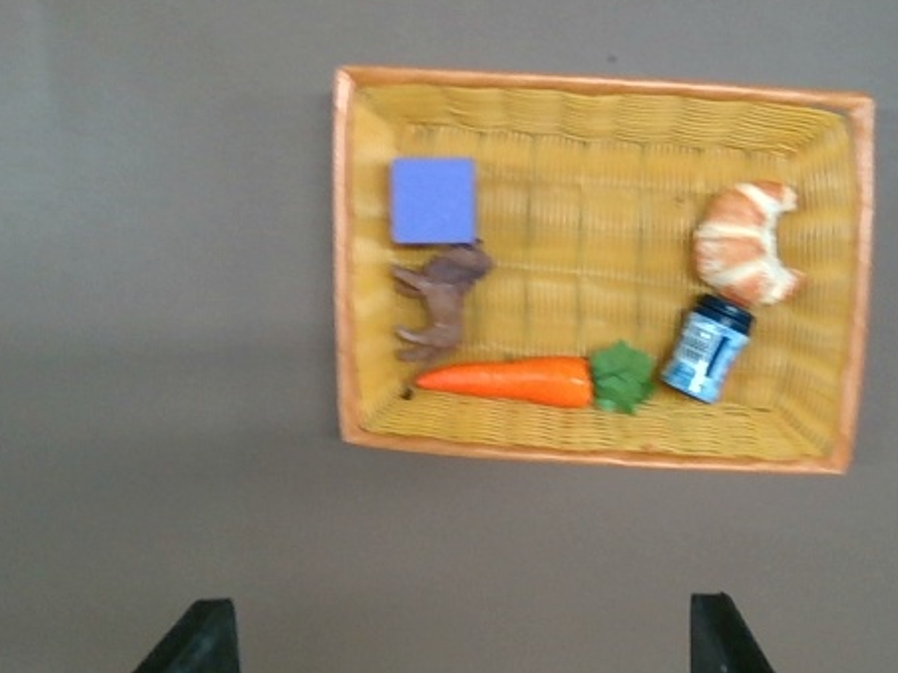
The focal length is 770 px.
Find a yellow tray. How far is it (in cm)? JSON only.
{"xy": [600, 170], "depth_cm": 62.0}
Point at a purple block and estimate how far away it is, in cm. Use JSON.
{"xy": [431, 190], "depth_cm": 55.9}
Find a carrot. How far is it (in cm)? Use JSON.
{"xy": [556, 379], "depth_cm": 61.3}
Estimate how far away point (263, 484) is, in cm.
66.2
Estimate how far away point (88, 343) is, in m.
0.649
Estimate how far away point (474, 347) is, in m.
0.641
